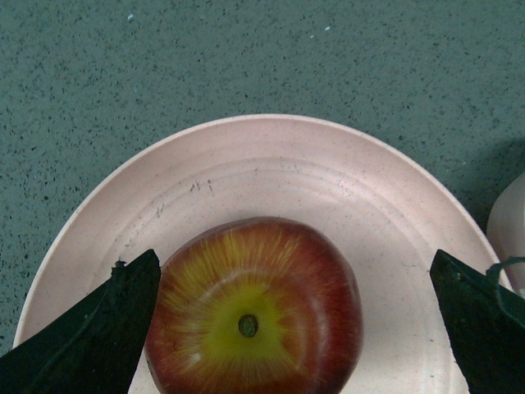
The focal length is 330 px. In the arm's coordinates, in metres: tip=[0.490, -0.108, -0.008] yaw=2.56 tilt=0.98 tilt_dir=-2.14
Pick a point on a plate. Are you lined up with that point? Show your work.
Plate: at (317, 172)
Spot straight below the gripper: (295, 261)
Error right in the image ≈ 0.019 m
Error up in the image ≈ 0.065 m
Image right, in the arm's axes = (cos(yaw), sin(yaw)) = (cos(2.56), sin(2.56)) = (-0.836, 0.549)
Image up, in the arm's axes = (-sin(yaw), cos(yaw)) = (-0.549, -0.836)
Move = error right × image right + error up × image up = 0.019 × (-0.836, 0.549) + 0.065 × (-0.549, -0.836) = (-0.052, -0.044) m
Goal = tip + move = (0.490, -0.108) + (-0.052, -0.044) = (0.438, -0.152) m
Length of the move = √((-0.052)² + (-0.044)²) = 0.068 m
Lined up (within 0.02 m)? 0.068 ≥ 0.02, so no
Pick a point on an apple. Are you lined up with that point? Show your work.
Apple: at (257, 315)
Spot straight below the gripper: (295, 261)
Error right in the image ≈ -0.011 m
Error up in the image ≈ -0.016 m
Image right, in the arm's axes = (cos(yaw), sin(yaw)) = (cos(2.56), sin(2.56)) = (-0.836, 0.549)
Image up, in the arm's axes = (-sin(yaw), cos(yaw)) = (-0.549, -0.836)
Move = error right × image right + error up × image up = -0.011 × (-0.836, 0.549) + (-0.016) × (-0.549, -0.836) = (0.018, 0.007) m
Goal = tip + move = (0.490, -0.108) + (0.018, 0.007) = (0.508, -0.101) m
Length of the move = √(0.018² + 0.007²) = 0.019 m
Lined up (within 0.02 m)? 0.019 < 0.02, so yes
